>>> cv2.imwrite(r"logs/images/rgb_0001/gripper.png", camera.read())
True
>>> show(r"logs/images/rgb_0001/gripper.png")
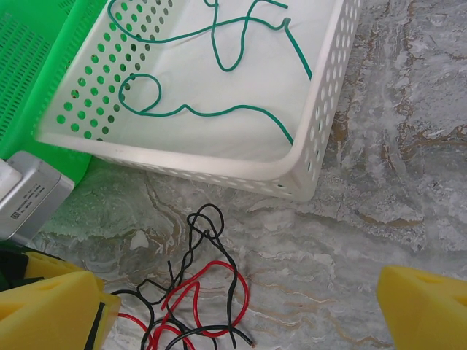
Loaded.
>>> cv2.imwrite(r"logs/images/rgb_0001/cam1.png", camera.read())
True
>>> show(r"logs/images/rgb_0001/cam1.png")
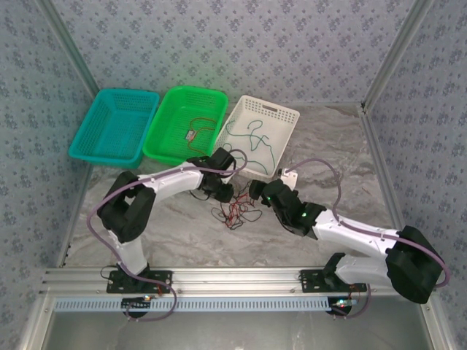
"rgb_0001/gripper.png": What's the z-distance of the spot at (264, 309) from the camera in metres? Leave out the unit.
0.195

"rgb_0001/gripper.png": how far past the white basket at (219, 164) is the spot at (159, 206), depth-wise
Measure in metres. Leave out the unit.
0.114

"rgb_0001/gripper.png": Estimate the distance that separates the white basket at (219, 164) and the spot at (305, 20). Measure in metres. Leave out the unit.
0.208

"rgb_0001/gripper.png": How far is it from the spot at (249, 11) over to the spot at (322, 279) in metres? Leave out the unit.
0.290

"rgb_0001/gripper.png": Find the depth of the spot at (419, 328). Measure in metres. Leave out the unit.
0.075

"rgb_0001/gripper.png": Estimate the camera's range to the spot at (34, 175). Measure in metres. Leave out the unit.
0.144

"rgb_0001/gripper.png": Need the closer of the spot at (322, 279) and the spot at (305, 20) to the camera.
spot at (322, 279)

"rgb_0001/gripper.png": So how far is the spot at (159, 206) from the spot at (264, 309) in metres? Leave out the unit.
0.133

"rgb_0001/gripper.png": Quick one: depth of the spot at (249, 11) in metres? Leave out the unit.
0.320

